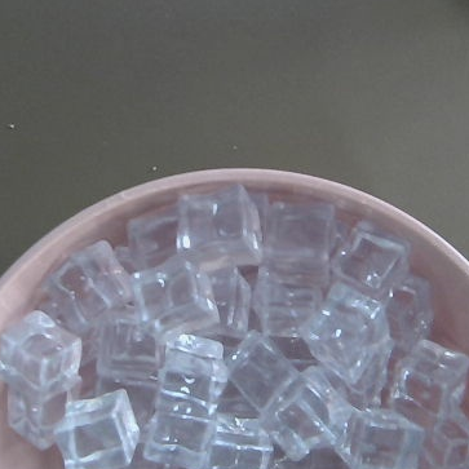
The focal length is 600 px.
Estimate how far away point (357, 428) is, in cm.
22.0
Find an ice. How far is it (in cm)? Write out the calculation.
Location: (96, 437)
Edges: (57, 444), (135, 423)
Size in the image = sqrt((135 - 57)^2 + (444 - 423)^2) = 81 px
True size ≈ 2.9 cm
Distance from the camera = focal length * true size / size in the image = 600 * 2.9 / 81 = 21.5 cm
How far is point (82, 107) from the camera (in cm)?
28.4
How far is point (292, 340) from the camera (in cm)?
22.1
